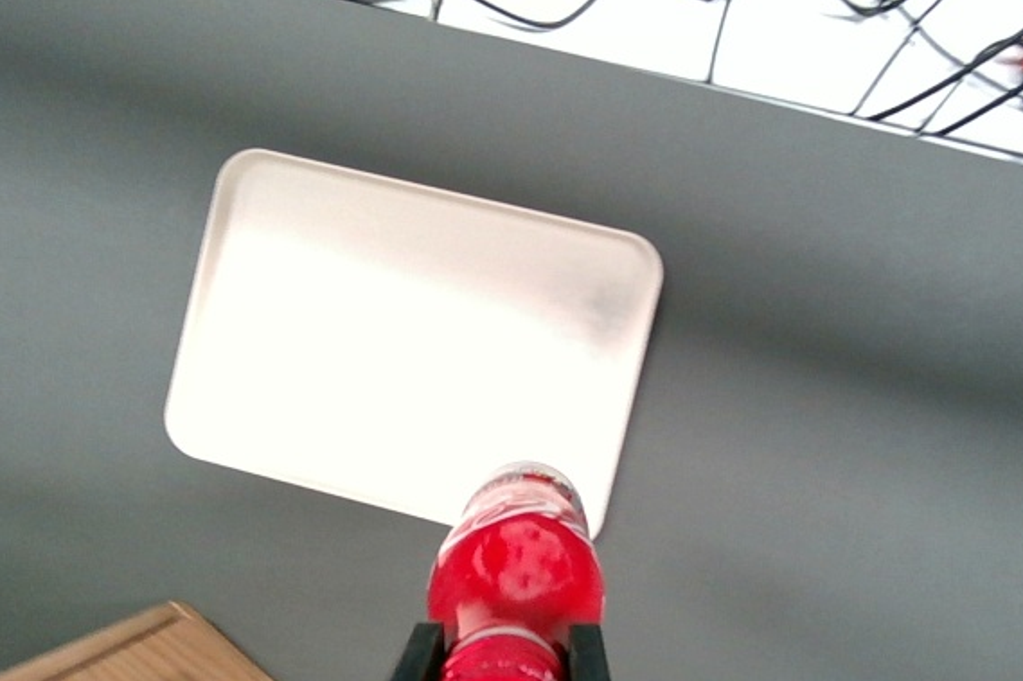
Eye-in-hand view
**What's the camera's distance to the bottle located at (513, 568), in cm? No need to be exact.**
16 cm

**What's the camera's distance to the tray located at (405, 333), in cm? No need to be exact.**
58 cm

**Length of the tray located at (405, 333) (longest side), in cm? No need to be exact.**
39 cm

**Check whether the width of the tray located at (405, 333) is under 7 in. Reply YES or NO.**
NO

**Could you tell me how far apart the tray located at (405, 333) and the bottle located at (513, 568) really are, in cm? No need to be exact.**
45 cm

